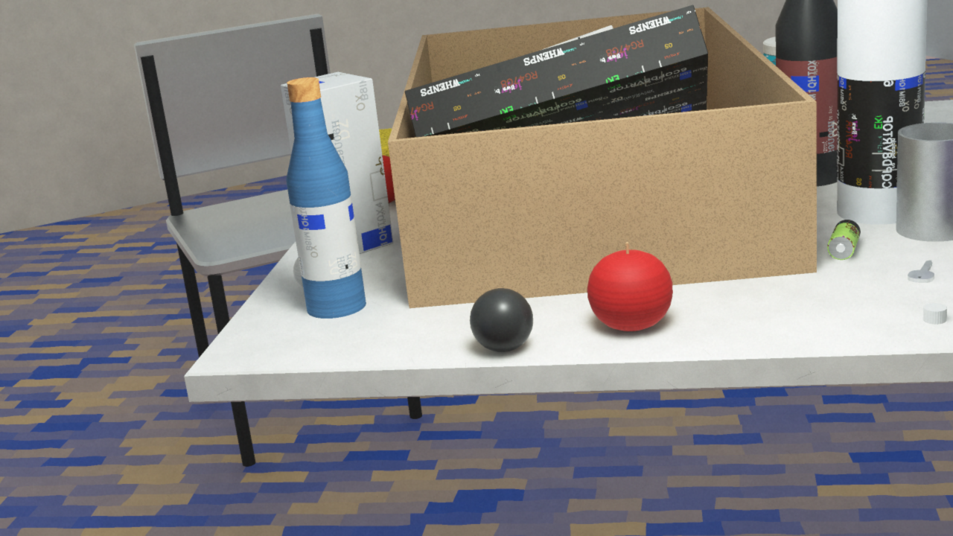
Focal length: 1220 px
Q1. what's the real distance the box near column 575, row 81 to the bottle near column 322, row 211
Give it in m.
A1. 0.29

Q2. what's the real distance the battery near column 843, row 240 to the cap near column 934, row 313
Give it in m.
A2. 0.17

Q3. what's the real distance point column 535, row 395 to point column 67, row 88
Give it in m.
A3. 2.45

